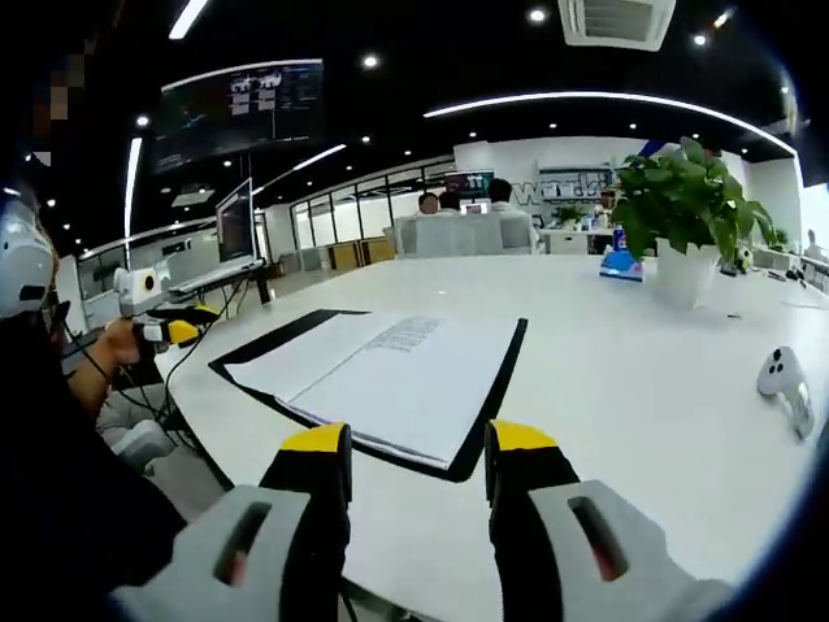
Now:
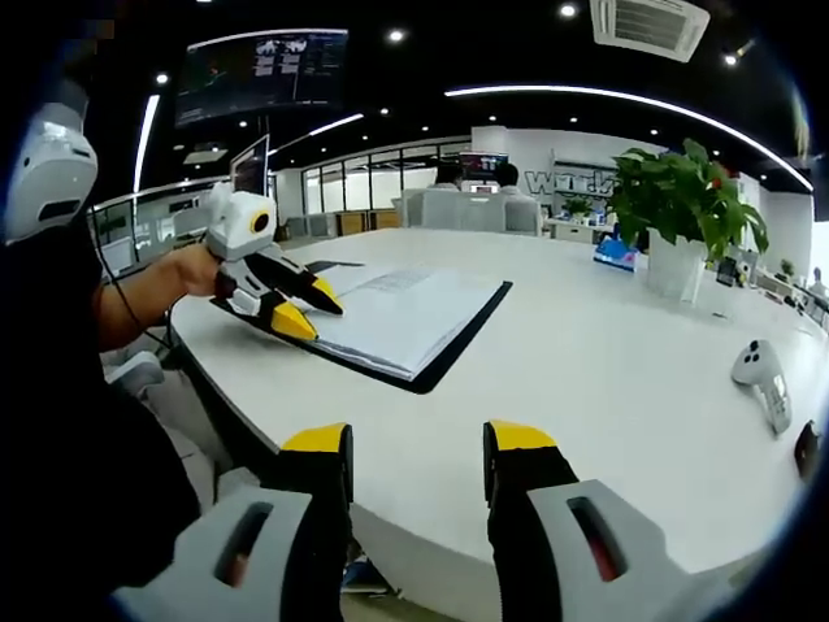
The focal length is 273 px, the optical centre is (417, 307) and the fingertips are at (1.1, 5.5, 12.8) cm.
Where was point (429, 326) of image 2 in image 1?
[457, 397]
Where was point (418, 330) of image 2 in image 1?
[445, 401]
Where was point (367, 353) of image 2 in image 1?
[393, 443]
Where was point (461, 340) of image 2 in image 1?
[492, 405]
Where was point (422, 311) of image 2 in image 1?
[443, 372]
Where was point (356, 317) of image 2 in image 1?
[371, 390]
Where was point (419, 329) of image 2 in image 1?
[446, 400]
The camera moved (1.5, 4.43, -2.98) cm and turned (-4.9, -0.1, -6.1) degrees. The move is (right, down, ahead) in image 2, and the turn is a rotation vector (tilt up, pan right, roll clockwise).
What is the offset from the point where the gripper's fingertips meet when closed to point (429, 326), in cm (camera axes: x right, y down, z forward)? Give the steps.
In image 1: (457, 397)
Lens distortion: small
With the camera's turn undone = (457, 397) rotated by (4.9, 0.1, 6.1) degrees = (448, 375)
Shift in y = 375 − 326 = 49 px
Pixels from centre = 375 − 307 = 68 px
Depth = (focal length × move down − pixels from centre × move ahead) ÷ shift = (273 × 4.43 − 68 × (-2.98)) ÷ 49 = (1209.39 − (-202.64)) ÷ 49 = 1412.03 ÷ 49 = 28.8 cm
Right of the camera = (x − centre x) × depth ÷ focal length = (429 − 417) × 28.8 ÷ 273 = 1.3 cm
Down from the camera = (y − centre y) × depth ÷ focal length = (326 − 307) × 28.8 ÷ 273 = 2.0 cm
Offset = (right, down, depth) − fingertips = (1.3, 2.0, 28.8) − (1.1, 5.5, 12.8) = (0.2, -3.5, 16.0) cm
Is that point where the fingertips would close? no
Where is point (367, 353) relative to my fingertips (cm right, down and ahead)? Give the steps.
In image 1: (393, 443)
Lens distortion: too large to triangulate
Depth ≈ 23.1 cm
Right of the camera ≈ -4.3 cm
Down from the camera ≈ 4.1 cm
Offset = (right, down, depth) − fingertips = (-4.3, 4.1, 23.1) − (1.1, 5.5, 12.8) = (-5.4, -1.4, 10.3) cm
Is that point where the fingertips would close? no
